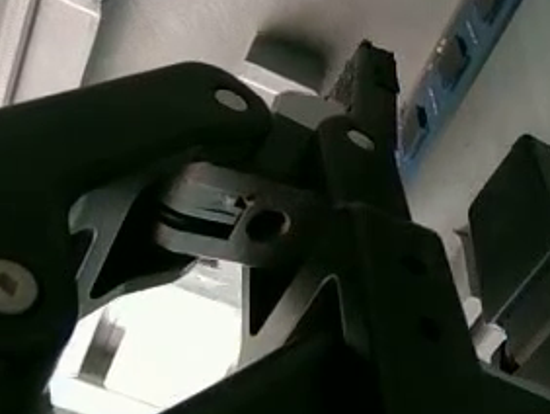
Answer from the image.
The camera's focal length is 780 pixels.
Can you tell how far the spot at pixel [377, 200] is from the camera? 10.6 cm
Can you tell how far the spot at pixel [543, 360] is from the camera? 11.3 cm
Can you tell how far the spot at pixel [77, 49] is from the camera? 17.0 cm
